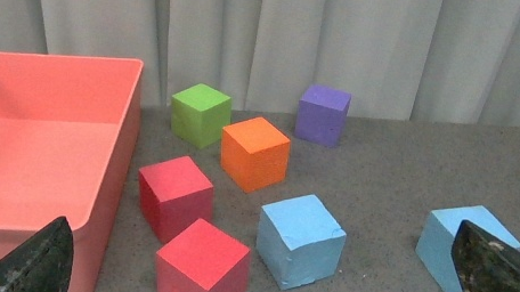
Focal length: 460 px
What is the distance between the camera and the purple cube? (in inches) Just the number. 24.7
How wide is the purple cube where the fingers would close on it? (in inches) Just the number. 2.6
